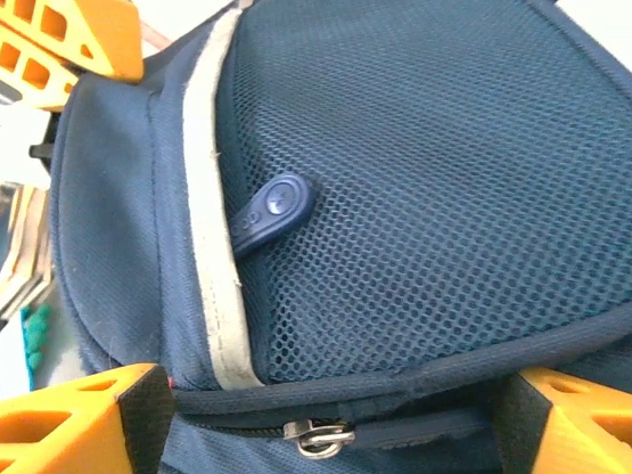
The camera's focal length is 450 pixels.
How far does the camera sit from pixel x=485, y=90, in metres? approx. 0.111 metres
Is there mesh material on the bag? Yes, the bag has a panel of mesh material.
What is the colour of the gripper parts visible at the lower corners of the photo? The gripper parts at the lower corners are mainly orange-yellow.
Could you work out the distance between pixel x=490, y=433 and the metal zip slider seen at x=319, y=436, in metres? approx. 0.037 metres
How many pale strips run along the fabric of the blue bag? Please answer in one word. One.
